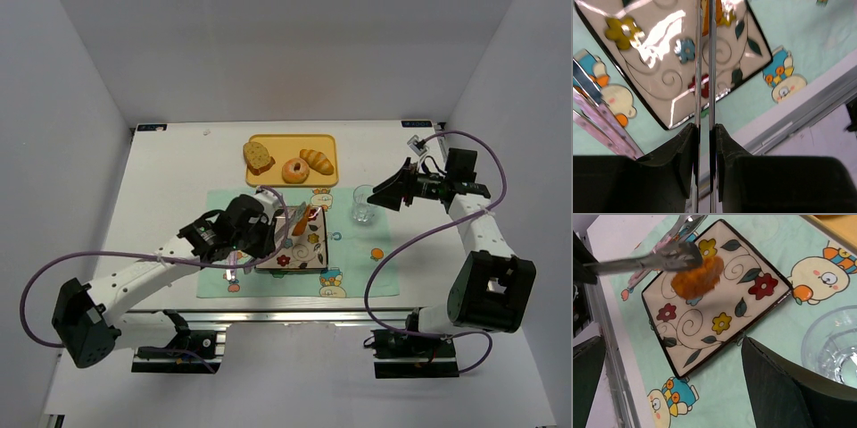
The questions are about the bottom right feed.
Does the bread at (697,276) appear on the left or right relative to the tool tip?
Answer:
Right
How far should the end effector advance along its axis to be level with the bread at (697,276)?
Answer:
6.6 inches
